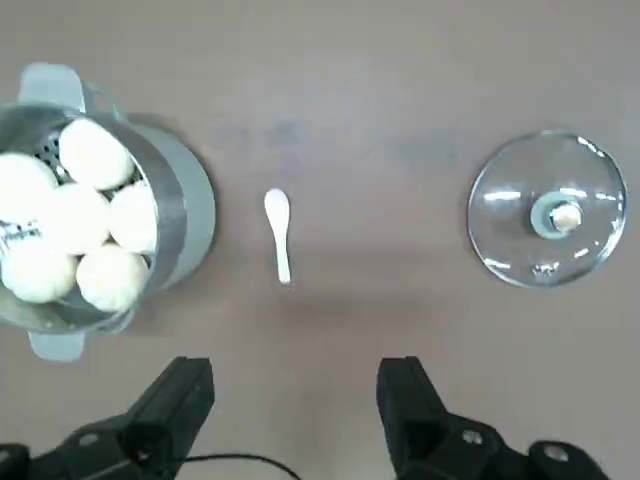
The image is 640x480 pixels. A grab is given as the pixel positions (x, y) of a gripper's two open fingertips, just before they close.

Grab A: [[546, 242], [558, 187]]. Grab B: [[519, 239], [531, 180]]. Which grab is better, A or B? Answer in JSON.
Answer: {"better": "A", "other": "misses"}

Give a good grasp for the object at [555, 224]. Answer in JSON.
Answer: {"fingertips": [[542, 243], [558, 185]]}

